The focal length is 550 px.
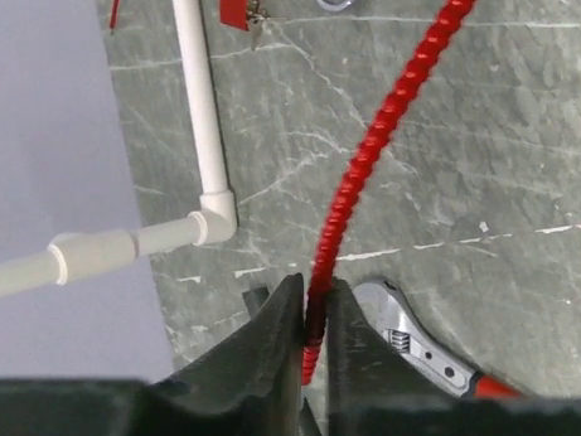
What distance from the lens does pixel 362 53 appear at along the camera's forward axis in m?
0.437

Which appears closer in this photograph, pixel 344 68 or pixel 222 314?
pixel 344 68

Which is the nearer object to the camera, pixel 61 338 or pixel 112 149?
pixel 61 338

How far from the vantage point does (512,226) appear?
36.9 centimetres

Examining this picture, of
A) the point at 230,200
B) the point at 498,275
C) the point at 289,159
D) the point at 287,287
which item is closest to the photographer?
the point at 287,287

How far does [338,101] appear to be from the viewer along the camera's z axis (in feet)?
1.510

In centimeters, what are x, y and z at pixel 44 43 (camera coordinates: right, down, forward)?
(-28.1, -20.1, 65.4)

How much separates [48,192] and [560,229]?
535 mm

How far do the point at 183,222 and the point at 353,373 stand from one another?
17.96 inches

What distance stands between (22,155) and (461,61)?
48.1 centimetres

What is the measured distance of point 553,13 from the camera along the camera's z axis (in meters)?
0.331

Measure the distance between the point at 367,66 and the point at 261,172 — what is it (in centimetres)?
15.7

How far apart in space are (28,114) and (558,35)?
1.801 feet

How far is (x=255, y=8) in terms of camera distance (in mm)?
504

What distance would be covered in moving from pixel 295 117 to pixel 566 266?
0.264 meters

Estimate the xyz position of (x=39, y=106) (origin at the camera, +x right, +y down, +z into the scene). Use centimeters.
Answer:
(-28.1, -12.6, 64.1)

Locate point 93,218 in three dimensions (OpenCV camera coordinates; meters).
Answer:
(-0.231, 0.001, 0.667)

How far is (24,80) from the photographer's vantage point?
0.634m

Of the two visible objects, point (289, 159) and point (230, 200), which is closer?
point (289, 159)

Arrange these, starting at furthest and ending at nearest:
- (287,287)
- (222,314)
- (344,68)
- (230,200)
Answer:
(222,314) > (230,200) > (344,68) > (287,287)

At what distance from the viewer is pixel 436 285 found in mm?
419

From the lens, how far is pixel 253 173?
0.546 metres

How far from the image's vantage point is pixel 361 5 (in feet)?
1.418
